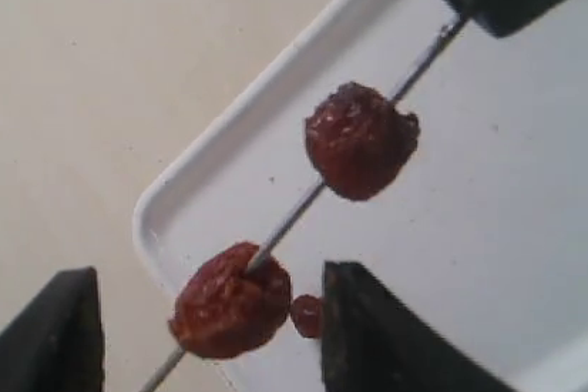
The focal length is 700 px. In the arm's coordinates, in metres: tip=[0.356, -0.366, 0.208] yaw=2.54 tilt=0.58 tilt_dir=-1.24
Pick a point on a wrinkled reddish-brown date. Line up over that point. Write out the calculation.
Wrinkled reddish-brown date: at (228, 311)
Where the gripper would land: (436, 191)
Offset right in the image ≈ 0.010 m, after correcting for the viewing angle (in raw pixels, the point is left of the landing spot)
Offset up in the image ≈ 0.005 m, after correcting for the viewing angle (in raw pixels, the point is below the landing spot)
Image right, in the arm's axes = (cos(yaw), sin(yaw)) = (cos(2.54), sin(2.54)) = (-0.824, 0.566)
Image up, in the arm's axes = (-sin(yaw), cos(yaw)) = (-0.566, -0.824)
Move = offset right × image right + offset up × image up = 0.010 × (-0.824, 0.566) + 0.005 × (-0.566, -0.824) = (-0.011, 0.002) m
Goal = tip + move = (0.356, -0.366) + (-0.011, 0.002) = (0.345, -0.364) m
Distance to move = √((-0.011)² + 0.002²) = 0.011 m
Lined up to begin with (within 0.02 m)? 0.011 < 0.02, so yes
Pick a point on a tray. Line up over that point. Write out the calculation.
Tray: at (510, 233)
Where the gripper would land: (436, 191)
Offset right in the image ≈ 0.031 m
Offset up in the image ≈ -0.017 m
Image right, in the arm's axes = (cos(yaw), sin(yaw)) = (cos(2.54), sin(2.54)) = (-0.824, 0.566)
Image up, in the arm's axes = (-sin(yaw), cos(yaw)) = (-0.566, -0.824)
Move = offset right × image right + offset up × image up = 0.031 × (-0.824, 0.566) + (-0.017) × (-0.566, -0.824) = (-0.016, 0.032) m
Goal = tip + move = (0.356, -0.366) + (-0.016, 0.032) = (0.340, -0.334) m
Distance to move = √((-0.016)² + 0.032²) = 0.036 m
Lined up to begin with (within 0.02 m)? 0.036 ≥ 0.02, so no
